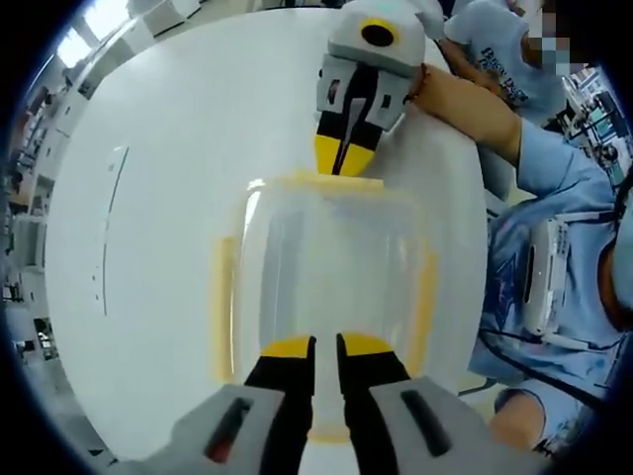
| the surface at [500, 237] distance from lens | 298 millimetres |
| depth at the surface at [421, 266] | 206 millimetres |
| distance the surface at [358, 130] to the surface at [268, 153] | 116 millimetres |
| farther from lens, the surface at [308, 153] or the surface at [399, 83] | the surface at [308, 153] |
| the surface at [194, 357] depth estimate | 188 millimetres |
| the surface at [358, 130] depth estimate | 145 millimetres |
| depth to the surface at [268, 153] | 220 millimetres |
